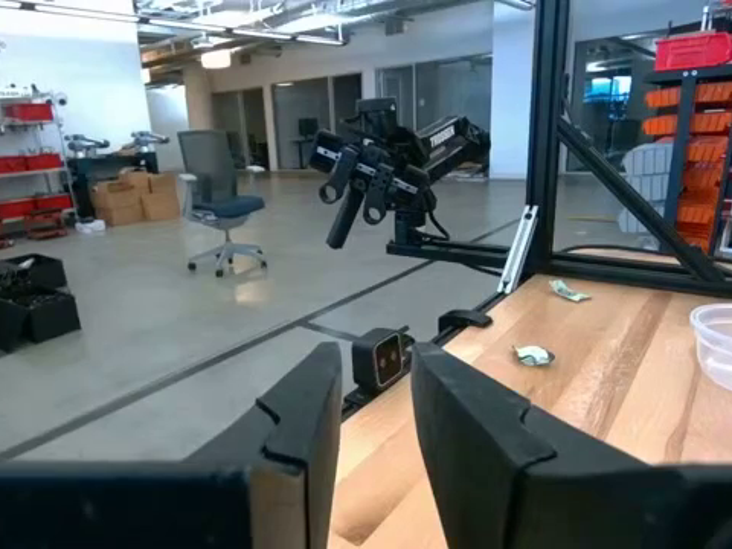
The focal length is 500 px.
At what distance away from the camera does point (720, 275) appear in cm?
66.5

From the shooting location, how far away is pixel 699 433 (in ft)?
1.32

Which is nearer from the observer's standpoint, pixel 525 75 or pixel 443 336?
pixel 443 336

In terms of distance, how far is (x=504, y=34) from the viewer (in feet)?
16.77

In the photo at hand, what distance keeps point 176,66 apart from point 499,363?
594.9 cm

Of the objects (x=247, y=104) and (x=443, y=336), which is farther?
(x=247, y=104)

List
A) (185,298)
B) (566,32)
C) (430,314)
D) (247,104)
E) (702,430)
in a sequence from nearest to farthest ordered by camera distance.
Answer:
(702,430) → (566,32) → (430,314) → (185,298) → (247,104)

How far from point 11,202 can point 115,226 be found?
1074 mm

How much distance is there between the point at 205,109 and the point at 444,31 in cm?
282.6

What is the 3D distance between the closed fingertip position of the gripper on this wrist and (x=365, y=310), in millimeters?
2915

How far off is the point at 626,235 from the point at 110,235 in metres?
4.69

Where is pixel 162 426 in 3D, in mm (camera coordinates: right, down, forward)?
(-823, 614, 1926)

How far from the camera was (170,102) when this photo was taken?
5.47 m

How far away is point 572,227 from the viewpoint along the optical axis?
3.44m

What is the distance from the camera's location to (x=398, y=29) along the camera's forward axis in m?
5.43

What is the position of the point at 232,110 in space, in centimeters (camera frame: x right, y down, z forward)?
(-160.5, -196.5, 581.7)

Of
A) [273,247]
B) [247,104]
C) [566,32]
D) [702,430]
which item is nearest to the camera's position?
[702,430]

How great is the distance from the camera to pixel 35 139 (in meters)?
4.47

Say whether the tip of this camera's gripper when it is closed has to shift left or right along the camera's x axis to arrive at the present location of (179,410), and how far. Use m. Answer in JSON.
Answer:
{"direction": "left", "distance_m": 0.791}

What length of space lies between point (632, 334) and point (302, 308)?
2614 mm

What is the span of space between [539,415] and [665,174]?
2.65 metres

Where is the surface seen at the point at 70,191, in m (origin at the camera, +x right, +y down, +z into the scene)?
(-2.969, -0.837, 4.729)

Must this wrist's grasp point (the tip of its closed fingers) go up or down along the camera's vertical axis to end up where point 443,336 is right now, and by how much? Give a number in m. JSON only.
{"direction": "down", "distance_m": 0.054}

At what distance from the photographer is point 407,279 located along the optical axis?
3.51m

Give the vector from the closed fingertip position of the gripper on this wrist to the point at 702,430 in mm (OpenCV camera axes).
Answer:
(259, 103, 294)

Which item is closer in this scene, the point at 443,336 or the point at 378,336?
the point at 378,336

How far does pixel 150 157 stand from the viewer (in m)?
5.19
